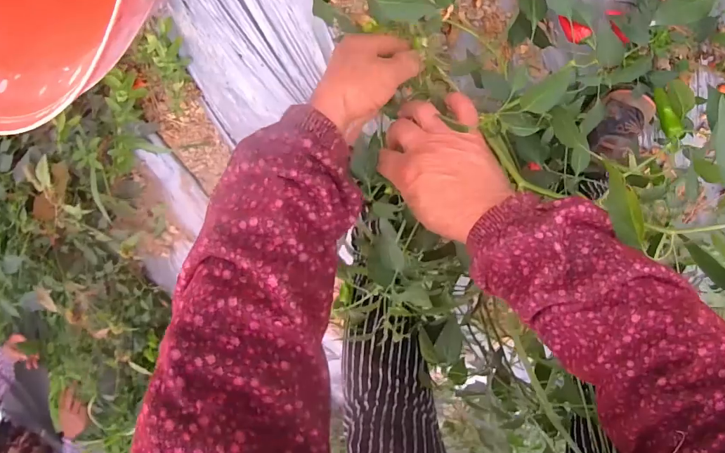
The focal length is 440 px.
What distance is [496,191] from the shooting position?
324 mm

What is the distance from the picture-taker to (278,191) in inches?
10.51

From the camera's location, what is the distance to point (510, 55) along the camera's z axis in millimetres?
489

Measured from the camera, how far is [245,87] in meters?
0.588

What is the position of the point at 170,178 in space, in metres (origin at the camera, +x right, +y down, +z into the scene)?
(-0.412, -0.081, 0.852)

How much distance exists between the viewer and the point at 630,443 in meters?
0.212

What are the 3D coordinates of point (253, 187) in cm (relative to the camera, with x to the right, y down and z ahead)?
(-7.2, -2.3, 28.0)

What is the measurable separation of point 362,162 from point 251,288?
15.6 cm

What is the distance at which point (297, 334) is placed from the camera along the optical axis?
0.243 metres

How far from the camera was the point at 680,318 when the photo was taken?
19.0 cm

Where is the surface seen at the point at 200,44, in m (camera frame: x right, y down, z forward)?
(-0.254, -0.246, 0.567)

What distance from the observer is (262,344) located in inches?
9.38

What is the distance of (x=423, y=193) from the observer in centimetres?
33.4
